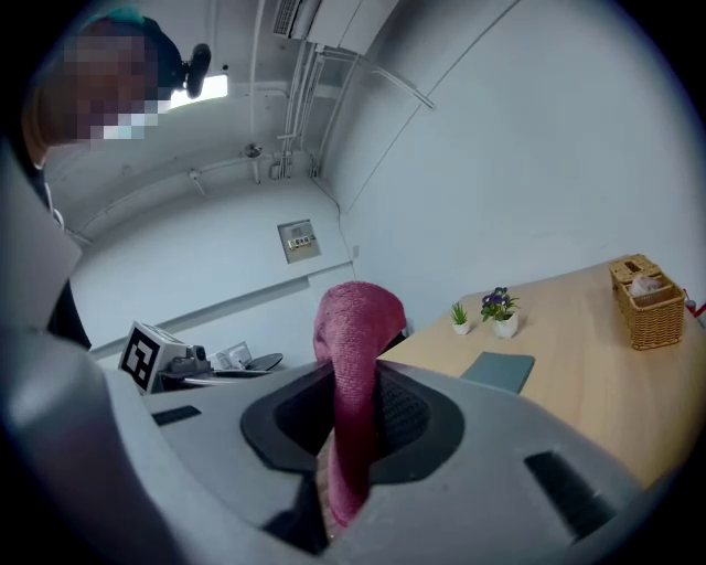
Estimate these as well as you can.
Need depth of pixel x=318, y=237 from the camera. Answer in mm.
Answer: Around 2385 mm
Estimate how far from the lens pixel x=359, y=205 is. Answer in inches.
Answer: Around 81.3 in
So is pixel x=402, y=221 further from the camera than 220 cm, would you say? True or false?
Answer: False
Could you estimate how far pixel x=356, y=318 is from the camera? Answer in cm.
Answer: Around 10.0 cm
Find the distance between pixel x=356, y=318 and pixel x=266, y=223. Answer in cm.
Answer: Around 249.5 cm
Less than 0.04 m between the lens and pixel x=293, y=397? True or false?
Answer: False
